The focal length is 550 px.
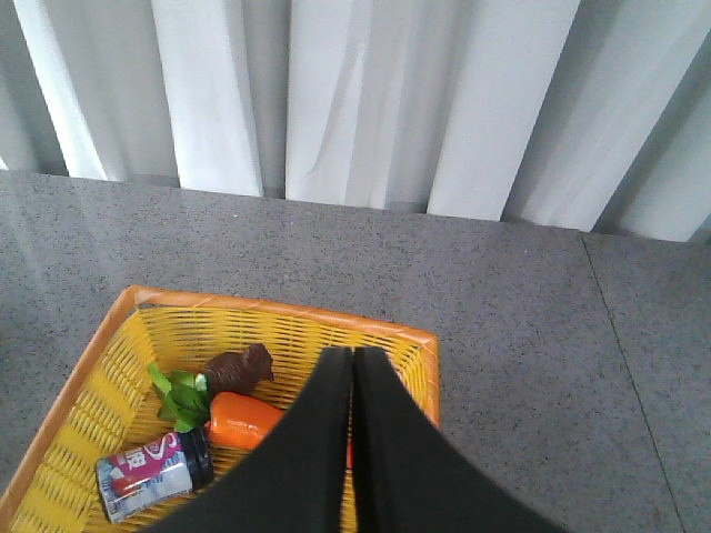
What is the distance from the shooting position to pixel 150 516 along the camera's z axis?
0.42 m

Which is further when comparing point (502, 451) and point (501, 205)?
point (501, 205)

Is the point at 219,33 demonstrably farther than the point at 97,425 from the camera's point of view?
Yes

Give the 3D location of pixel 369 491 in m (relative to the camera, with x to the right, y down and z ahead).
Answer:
(0.002, 0.027, 0.063)

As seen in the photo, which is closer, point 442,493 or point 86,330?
point 442,493

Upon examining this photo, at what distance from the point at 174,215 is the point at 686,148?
0.60m

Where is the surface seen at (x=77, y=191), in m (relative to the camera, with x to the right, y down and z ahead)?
(-0.332, -0.075, 0.667)

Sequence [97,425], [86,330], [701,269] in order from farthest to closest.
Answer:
[701,269] > [86,330] > [97,425]

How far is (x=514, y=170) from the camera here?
2.105ft

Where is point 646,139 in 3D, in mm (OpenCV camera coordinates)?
(325, -126, 610)

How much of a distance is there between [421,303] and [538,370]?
5.40 inches

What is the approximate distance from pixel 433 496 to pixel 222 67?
0.55 m

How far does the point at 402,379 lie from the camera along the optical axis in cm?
50.0

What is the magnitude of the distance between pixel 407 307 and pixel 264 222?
20.2cm

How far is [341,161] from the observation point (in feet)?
2.11

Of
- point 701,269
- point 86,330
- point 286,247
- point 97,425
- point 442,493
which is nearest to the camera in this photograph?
point 442,493

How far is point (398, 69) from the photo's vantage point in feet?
1.86

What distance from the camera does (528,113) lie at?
1.907ft

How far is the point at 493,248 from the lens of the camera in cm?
67.5

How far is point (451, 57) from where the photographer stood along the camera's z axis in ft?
1.87

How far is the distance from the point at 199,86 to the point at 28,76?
220 mm

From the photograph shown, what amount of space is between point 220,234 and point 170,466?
0.30 meters

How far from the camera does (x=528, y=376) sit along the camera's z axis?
0.56m
